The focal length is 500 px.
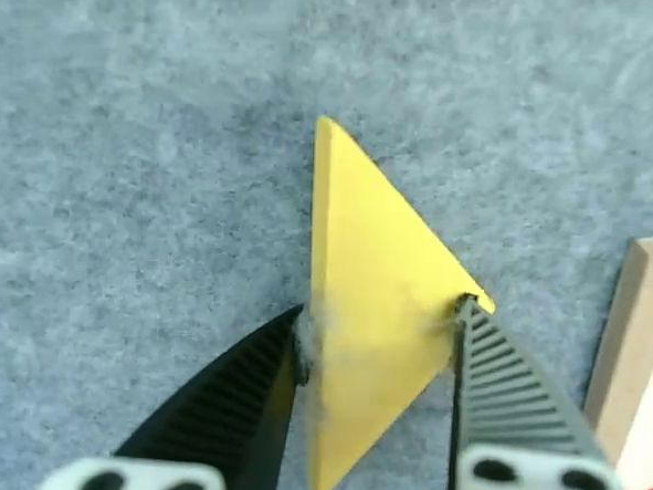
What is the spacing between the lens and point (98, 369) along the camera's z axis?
0.470ft

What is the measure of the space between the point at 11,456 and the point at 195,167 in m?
0.129

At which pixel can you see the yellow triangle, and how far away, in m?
(372, 312), 0.116 m

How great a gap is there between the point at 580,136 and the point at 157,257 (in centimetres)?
9.8

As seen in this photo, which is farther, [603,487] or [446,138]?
[446,138]

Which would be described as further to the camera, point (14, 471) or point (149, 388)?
point (14, 471)

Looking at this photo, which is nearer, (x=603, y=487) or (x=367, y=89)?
(x=603, y=487)

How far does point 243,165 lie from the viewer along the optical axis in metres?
0.109

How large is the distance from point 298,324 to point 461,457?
2.11 inches

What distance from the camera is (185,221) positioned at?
0.117 metres

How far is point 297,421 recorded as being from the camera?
149 millimetres

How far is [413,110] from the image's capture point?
100 millimetres

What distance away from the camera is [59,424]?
0.157 m

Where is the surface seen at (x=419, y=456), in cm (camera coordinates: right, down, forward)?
(2.9, 6.7, 15.8)

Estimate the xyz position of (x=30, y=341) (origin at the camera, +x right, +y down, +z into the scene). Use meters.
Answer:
(-0.081, 0.026, 0.139)

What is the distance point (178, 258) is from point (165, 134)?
0.031m

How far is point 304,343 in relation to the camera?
0.120 metres

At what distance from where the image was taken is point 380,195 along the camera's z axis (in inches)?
4.13
